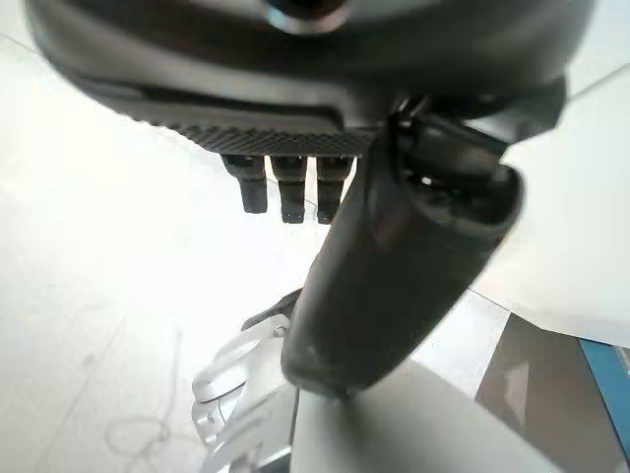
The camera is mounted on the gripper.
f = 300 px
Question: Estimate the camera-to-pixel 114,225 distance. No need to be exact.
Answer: 60cm.

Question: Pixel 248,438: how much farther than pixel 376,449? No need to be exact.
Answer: by 6cm

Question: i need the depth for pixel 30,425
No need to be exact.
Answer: I'd estimate 56cm.

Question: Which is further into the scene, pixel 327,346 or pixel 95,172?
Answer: Pixel 95,172 is the farther one.

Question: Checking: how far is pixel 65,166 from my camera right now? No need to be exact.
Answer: That's 59cm.

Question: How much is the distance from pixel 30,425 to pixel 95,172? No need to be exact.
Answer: Close to 50cm.

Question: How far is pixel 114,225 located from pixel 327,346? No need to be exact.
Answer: Best guess: 69cm.

